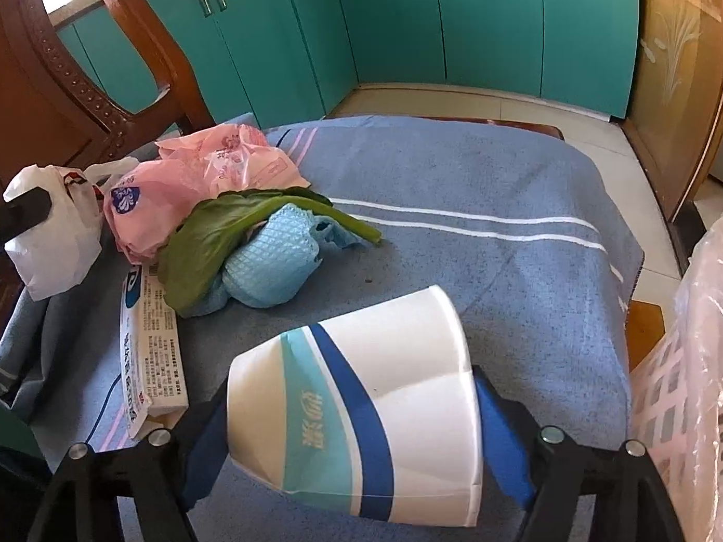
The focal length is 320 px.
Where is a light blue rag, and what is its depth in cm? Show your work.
Location: (274, 272)
Edges: (244, 245), (289, 300)
Size in the image = √((289 − 244)² + (300 − 245)²) = 71 px
True size ≈ 3.4 cm
Depth = focal length × true size / size in the image = 320 × 3.4 / 71 = 15.3 cm
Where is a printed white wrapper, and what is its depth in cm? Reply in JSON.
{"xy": [152, 355], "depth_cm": 13.6}
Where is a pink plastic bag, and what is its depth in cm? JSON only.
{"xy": [201, 184], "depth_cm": 17.7}
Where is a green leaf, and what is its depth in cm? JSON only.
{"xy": [227, 241], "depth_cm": 14.7}
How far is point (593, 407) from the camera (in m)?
0.100
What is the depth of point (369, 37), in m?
1.075
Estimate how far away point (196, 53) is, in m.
0.544
